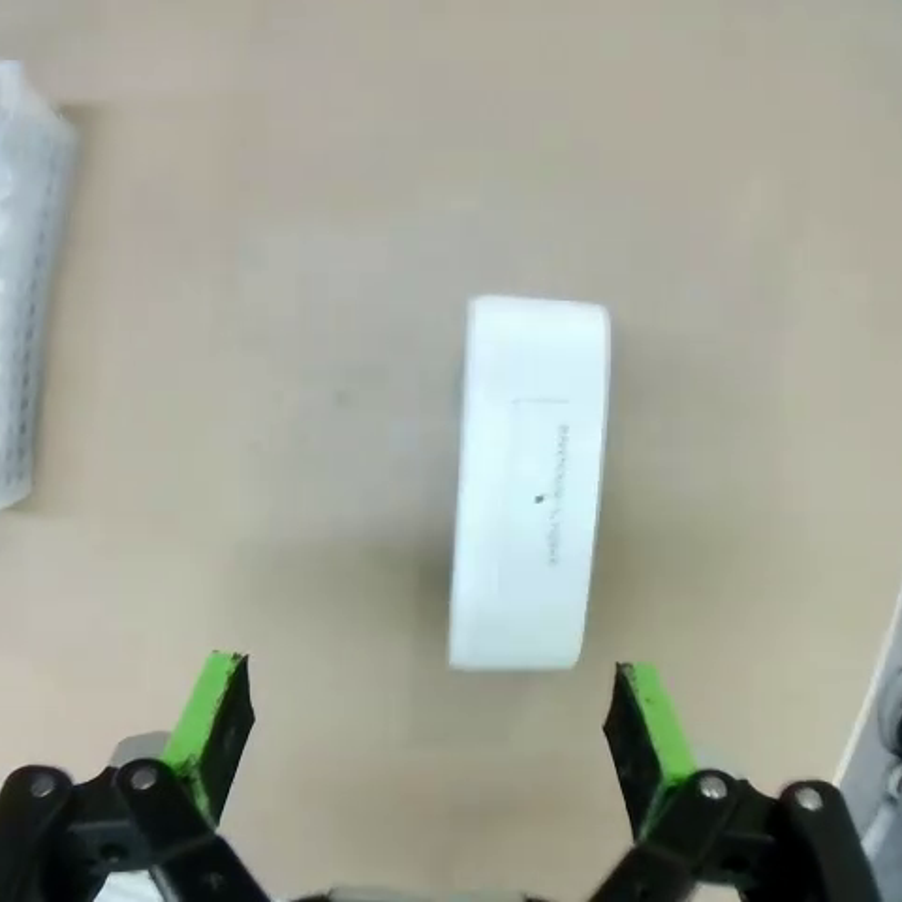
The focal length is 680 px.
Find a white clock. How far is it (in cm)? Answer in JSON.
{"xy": [530, 480], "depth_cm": 23.3}
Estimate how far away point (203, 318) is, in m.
0.299
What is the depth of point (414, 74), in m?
0.277
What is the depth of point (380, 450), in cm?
29.6
